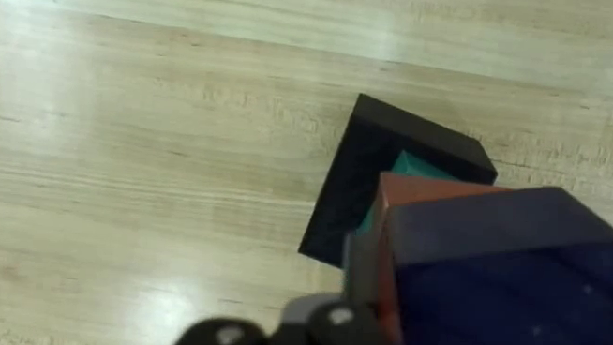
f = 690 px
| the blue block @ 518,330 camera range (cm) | 14.8 |
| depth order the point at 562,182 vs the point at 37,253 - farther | point at 37,253 |
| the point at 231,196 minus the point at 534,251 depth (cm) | 22.7 |
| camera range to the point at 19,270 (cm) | 40.3 |
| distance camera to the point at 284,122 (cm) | 35.9 |
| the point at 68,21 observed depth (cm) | 36.3 |
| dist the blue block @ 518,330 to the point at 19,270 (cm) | 32.9 |
